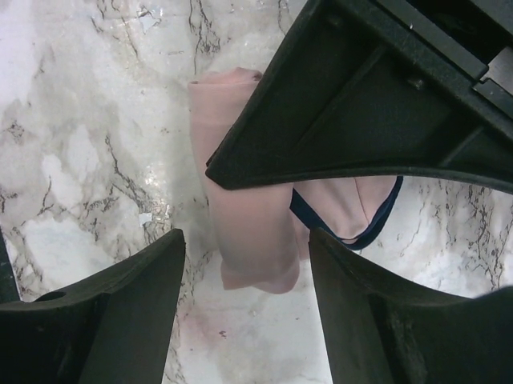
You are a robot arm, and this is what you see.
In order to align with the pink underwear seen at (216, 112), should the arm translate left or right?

left

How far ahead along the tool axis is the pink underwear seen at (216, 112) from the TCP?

1.1 inches

